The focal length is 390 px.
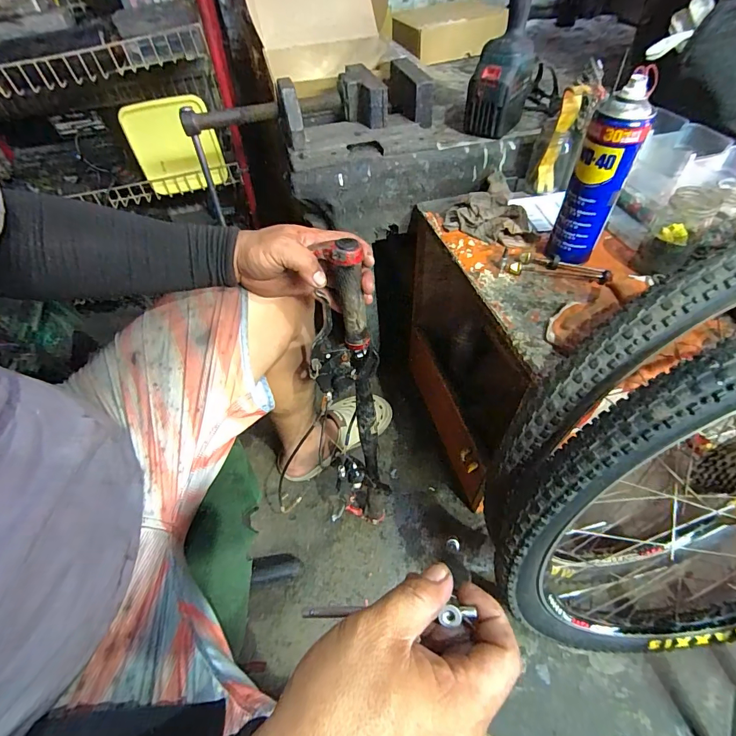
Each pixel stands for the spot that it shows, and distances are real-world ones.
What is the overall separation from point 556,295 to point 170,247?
0.504m

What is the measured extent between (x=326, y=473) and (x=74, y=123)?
1.155 m

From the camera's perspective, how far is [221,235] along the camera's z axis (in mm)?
452

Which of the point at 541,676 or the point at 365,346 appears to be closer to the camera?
the point at 365,346

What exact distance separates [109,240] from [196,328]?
125mm

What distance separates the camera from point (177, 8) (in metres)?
0.820

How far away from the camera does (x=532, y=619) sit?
0.543 metres

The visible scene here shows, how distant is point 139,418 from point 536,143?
757 millimetres

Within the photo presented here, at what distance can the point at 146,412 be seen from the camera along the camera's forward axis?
0.437m

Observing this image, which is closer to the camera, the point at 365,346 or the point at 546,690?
the point at 365,346

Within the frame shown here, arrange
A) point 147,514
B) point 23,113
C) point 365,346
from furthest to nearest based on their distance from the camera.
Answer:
point 23,113
point 365,346
point 147,514

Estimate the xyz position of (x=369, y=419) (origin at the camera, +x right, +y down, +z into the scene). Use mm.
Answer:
(3, 78, 600)

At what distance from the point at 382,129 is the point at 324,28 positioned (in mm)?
454

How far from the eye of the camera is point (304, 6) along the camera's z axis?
888mm

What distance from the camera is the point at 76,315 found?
993 mm

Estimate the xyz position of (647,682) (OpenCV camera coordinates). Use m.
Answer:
(0.461, 0.518, 0.647)

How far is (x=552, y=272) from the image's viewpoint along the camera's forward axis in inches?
22.80

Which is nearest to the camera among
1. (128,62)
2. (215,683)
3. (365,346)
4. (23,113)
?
(215,683)

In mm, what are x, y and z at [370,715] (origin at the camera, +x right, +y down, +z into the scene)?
(1, 161, 181)

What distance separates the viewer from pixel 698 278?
1.211ft

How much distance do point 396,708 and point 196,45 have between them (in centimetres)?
111.2

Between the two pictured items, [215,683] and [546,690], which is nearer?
[215,683]

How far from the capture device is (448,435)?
3.006 ft
